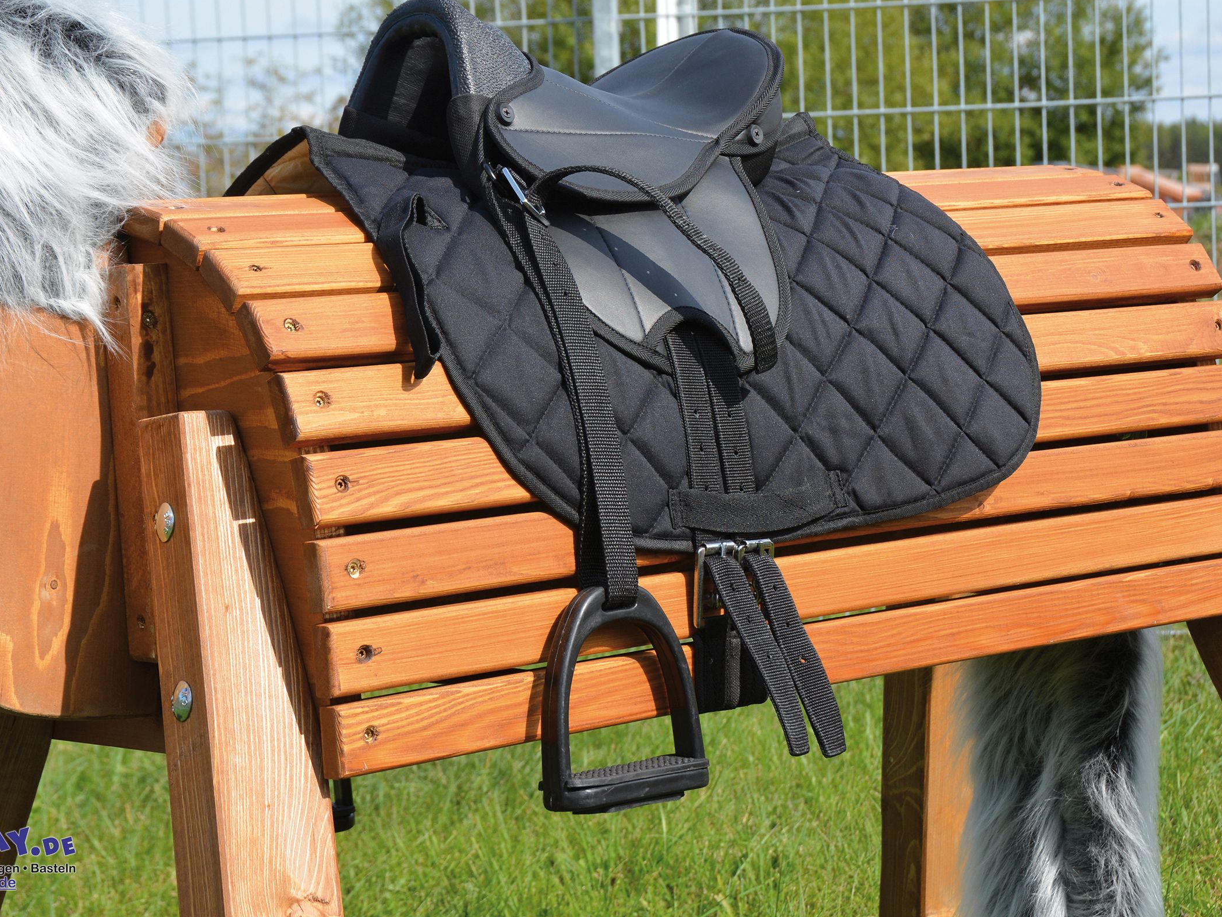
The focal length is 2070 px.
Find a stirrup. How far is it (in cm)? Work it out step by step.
Position in the image: (633, 771)
Opposite edges: (602, 589), (624, 808)
Span in pixels = √((624 - 602)² + (808 - 589)²) = 220 px
True span ≈ 13.9 cm
Depth = focal length × true span / span in pixels = 2070 × 13.9 / 220 = 130.8 cm
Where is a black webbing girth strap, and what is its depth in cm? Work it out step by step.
Position in the image: (744, 562)
Opposite edges: (685, 326), (793, 754)
Span in pixels = √((793 - 685)² + (754 - 326)²) = 441 px
True span ≈ 29.3 cm
Depth = focal length × true span / span in pixels = 2070 × 29.3 / 441 = 137.5 cm
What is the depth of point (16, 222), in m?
1.348
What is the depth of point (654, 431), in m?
1.360
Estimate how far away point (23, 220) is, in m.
1.347
